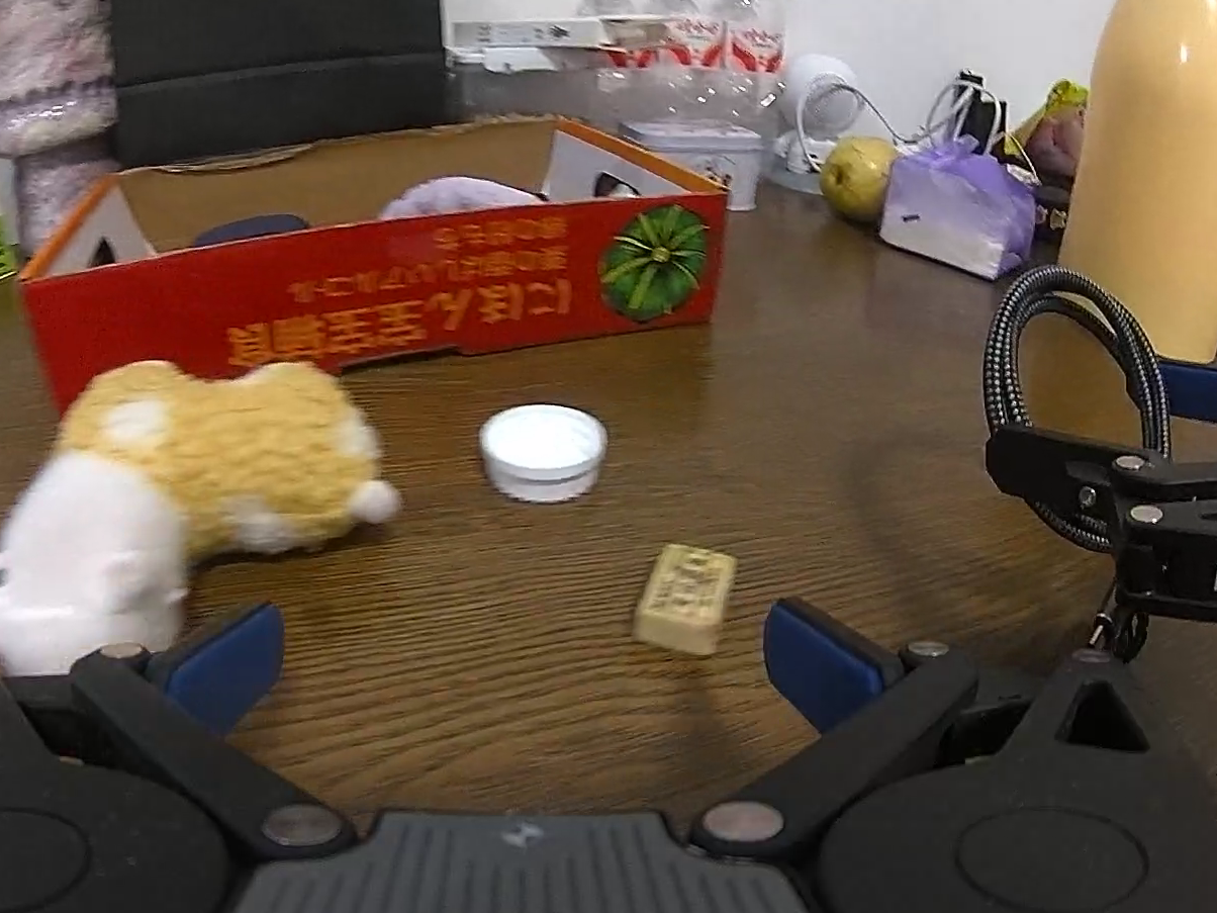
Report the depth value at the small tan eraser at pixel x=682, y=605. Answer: 19.7 centimetres.
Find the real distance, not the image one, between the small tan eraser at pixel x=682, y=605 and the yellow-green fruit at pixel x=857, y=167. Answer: 46.5 centimetres.
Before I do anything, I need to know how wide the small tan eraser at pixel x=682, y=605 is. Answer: 2.2 centimetres.
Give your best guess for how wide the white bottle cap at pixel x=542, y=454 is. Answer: 4.0 centimetres.
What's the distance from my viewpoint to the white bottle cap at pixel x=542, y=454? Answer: 25.0 centimetres.
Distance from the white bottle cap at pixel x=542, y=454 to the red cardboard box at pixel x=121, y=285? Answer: 18.1 centimetres.
